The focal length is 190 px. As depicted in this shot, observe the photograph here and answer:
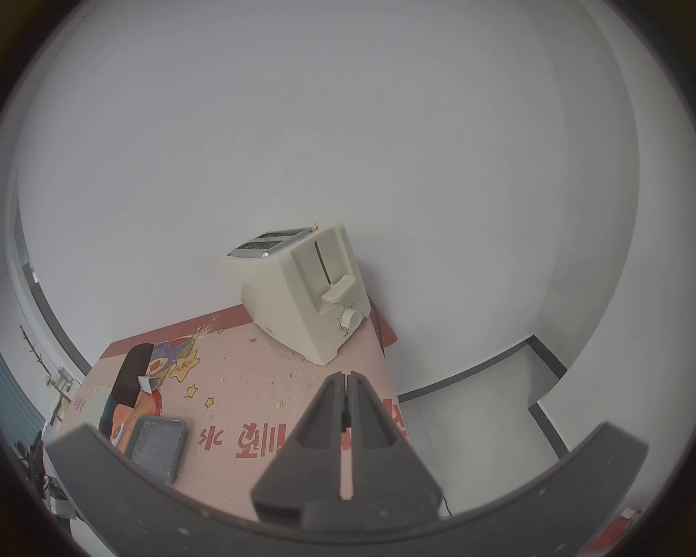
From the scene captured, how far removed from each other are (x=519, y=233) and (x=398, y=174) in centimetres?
44.9

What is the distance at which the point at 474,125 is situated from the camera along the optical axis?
0.311 meters

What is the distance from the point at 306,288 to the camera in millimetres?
207

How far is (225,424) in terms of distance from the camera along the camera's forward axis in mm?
185

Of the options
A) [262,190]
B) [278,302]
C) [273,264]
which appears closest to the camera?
[273,264]

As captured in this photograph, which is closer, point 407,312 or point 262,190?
point 262,190

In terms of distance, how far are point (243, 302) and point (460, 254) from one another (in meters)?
0.540

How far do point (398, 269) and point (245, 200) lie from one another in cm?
39.1

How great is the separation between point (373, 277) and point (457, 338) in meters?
0.451

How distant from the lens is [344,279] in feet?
0.813

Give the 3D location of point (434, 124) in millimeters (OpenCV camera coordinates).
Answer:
(185, -326, 310)

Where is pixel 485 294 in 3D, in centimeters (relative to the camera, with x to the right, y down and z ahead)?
(46.6, 5.6, 54.8)

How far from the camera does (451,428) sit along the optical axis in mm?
638

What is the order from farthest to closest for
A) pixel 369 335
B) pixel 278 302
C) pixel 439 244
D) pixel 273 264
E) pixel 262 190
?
pixel 439 244 > pixel 262 190 > pixel 369 335 > pixel 278 302 > pixel 273 264

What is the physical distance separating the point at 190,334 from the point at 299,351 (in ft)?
1.229

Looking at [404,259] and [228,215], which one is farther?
[404,259]

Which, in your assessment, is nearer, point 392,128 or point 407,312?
point 392,128

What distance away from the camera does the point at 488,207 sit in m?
0.410

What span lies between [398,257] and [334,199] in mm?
207

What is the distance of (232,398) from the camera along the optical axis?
0.222 m

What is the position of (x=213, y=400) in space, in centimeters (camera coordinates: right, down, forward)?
(-20.8, 19.2, 22.1)

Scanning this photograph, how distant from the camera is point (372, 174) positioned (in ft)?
1.169

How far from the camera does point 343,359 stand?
0.251 m
